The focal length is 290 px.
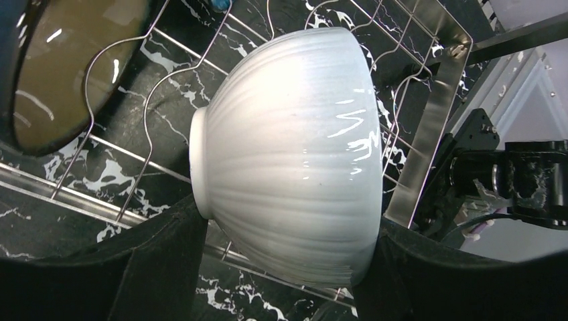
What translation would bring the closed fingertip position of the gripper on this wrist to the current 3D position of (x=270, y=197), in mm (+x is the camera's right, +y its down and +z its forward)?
(0, -7, -59)

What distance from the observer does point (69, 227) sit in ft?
0.701

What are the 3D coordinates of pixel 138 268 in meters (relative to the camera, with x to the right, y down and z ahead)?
(-0.036, 0.027, 0.074)

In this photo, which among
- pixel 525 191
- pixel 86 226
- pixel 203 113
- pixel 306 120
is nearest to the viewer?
pixel 306 120

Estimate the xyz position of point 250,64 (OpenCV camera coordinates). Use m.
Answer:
(-0.010, -0.036, 0.105)

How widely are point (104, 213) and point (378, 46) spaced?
327 mm

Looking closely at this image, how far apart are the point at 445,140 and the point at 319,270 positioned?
366 mm

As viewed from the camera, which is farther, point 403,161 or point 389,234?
point 403,161

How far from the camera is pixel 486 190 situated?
334 millimetres

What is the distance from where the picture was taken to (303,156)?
3.40 inches

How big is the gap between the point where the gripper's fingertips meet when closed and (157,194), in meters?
0.134

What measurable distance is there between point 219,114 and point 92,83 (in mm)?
106

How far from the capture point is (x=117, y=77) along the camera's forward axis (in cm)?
18.5

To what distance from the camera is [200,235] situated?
0.438 ft

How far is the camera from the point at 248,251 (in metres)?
0.107

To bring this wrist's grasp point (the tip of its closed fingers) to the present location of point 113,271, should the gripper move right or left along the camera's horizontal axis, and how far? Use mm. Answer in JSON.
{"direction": "left", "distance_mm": 34}

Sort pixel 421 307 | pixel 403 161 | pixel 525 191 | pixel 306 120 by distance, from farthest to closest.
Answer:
pixel 403 161 → pixel 525 191 → pixel 306 120 → pixel 421 307

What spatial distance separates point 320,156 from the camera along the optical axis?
85 mm

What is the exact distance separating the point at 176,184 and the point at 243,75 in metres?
0.167

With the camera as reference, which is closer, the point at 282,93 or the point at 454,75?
the point at 282,93

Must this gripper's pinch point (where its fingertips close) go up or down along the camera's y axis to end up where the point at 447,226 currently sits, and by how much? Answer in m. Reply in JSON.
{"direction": "down", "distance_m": 0.068}

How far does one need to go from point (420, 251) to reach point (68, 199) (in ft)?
0.780

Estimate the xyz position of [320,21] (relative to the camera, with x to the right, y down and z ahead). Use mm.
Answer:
(44, -149, 302)

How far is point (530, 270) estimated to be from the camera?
0.041m

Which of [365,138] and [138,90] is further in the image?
[138,90]

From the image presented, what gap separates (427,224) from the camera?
36.8 cm

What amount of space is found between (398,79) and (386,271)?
31.8 centimetres
